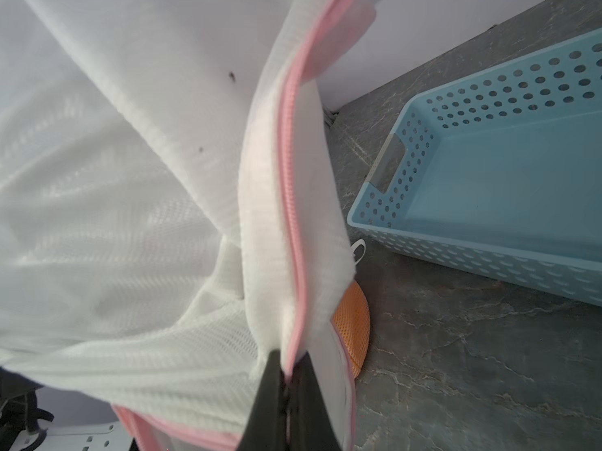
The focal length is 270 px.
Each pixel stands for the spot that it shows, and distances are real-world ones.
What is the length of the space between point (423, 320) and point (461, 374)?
0.060 metres

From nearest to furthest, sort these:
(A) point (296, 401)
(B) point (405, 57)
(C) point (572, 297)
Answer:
(A) point (296, 401) → (C) point (572, 297) → (B) point (405, 57)

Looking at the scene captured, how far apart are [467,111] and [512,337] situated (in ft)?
0.867

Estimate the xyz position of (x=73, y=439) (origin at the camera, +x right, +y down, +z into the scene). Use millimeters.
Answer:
(-275, 241, 325)

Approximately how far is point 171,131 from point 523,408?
30.3 centimetres

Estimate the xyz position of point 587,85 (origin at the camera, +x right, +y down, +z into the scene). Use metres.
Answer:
(0.277, -0.127, 0.277)

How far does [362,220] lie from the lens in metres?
0.371

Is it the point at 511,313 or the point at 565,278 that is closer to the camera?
the point at 565,278

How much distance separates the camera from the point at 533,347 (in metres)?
0.243

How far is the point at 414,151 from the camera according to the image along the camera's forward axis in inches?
16.11

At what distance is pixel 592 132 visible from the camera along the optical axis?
286 mm

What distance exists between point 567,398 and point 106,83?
324 millimetres

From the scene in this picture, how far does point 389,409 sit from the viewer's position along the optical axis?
0.299 metres

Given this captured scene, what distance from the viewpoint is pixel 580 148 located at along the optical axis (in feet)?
0.945

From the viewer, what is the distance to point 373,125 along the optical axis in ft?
2.051

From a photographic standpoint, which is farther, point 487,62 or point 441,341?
point 487,62

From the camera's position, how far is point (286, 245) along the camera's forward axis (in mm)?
73
